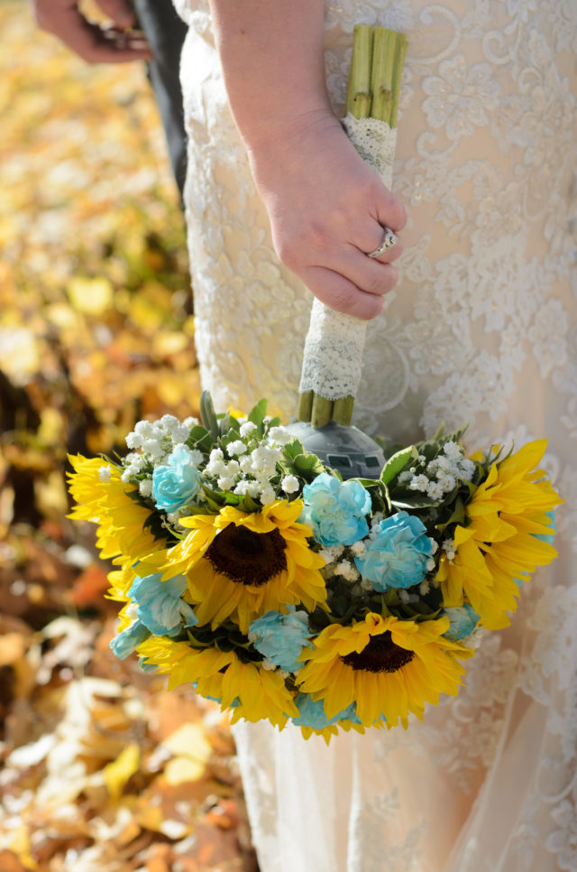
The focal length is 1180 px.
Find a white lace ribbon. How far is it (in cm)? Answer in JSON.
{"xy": [329, 324], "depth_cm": 65.5}
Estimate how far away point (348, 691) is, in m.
0.614
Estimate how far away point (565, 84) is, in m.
0.687
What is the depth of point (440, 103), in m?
0.654
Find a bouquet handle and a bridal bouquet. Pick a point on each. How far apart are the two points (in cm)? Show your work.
Bouquet handle: at (379, 153), depth: about 63.6 cm
Bridal bouquet: at (319, 536), depth: about 59.7 cm
Gap across the image: about 20.5 cm
Depth gap = 63.6 - 59.7 = 3.9 cm
Straight-line distance = sqrt(gap across the image^2 + depth gap^2) = sqrt(20.5^2 + 3.9^2) = 20.9 cm
